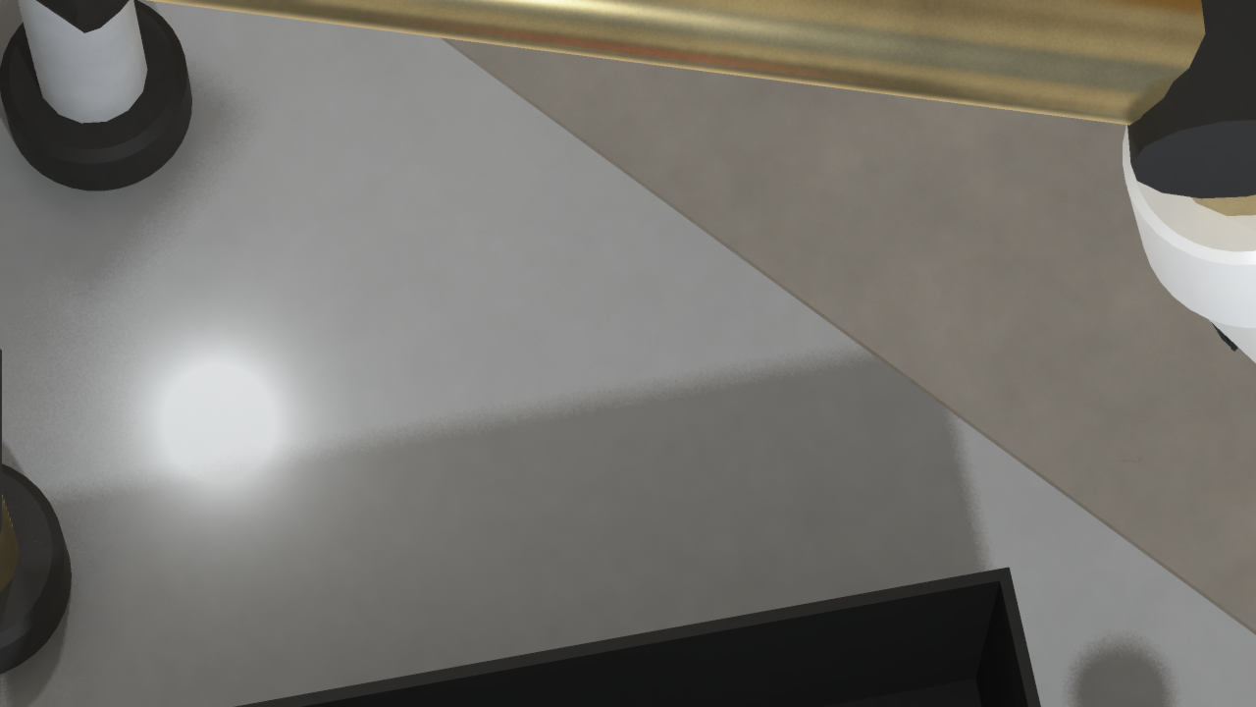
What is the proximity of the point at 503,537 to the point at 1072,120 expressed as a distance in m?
0.840

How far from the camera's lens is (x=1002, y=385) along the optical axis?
8.537ft

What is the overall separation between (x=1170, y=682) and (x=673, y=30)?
0.556 metres

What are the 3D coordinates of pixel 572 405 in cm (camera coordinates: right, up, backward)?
(-2.1, -1.9, -190.1)

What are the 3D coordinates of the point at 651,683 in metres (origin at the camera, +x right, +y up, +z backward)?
(0.008, -0.115, -1.789)

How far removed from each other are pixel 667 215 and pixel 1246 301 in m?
0.415

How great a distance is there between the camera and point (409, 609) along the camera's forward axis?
1873mm

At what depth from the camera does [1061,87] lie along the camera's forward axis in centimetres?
142.9

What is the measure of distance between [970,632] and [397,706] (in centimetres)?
20.7

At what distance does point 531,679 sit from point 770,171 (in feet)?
3.001

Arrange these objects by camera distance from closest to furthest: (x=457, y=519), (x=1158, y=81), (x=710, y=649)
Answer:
1. (x=1158, y=81)
2. (x=710, y=649)
3. (x=457, y=519)

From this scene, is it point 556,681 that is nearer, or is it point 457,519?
point 556,681

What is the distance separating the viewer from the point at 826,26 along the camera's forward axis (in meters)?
1.396

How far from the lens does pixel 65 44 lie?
72.17 inches

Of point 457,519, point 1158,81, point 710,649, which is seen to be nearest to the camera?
point 1158,81

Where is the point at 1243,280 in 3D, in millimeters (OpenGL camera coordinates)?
(184, 22, -1533)

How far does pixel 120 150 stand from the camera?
74.76 inches

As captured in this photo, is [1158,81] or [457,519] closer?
[1158,81]

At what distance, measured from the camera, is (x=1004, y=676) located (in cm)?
178.4

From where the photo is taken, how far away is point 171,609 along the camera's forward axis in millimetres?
1872

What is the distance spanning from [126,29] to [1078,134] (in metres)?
0.903

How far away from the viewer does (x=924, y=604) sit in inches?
69.36
